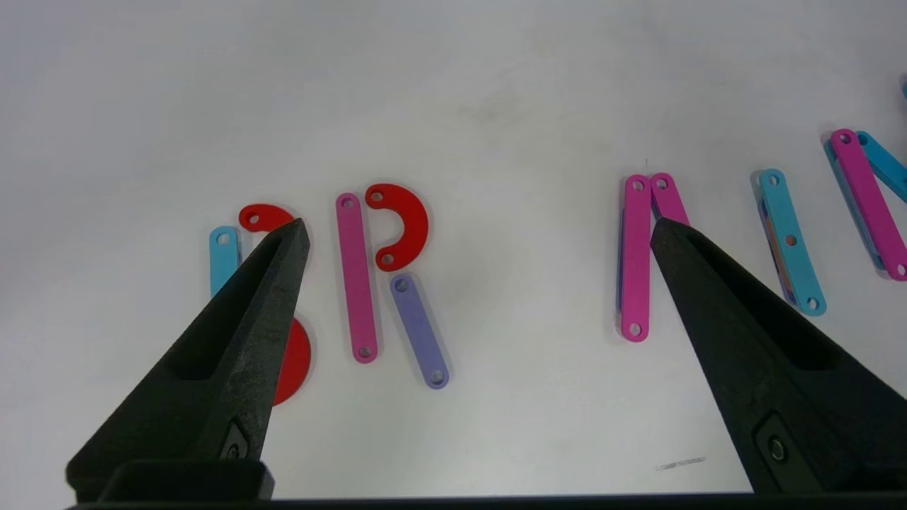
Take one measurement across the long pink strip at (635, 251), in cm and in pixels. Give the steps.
Actual size ≈ 13.0 cm
Opposite edges: (634, 341), (637, 175)
Size in pixels = √((637 − 634)² + (341 − 175)²) = 166 px
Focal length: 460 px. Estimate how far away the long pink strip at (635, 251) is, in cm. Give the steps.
Depth = focal length × actual size / size in pixels = 460 × 13.0 / 166 = 36.0 cm
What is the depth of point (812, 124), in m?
0.390
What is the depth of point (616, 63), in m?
0.398
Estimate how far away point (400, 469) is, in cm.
31.6
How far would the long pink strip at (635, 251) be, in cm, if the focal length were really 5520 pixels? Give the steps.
Depth = focal length × actual size / size in pixels = 5520 × 13.0 / 166 = 432.3 cm
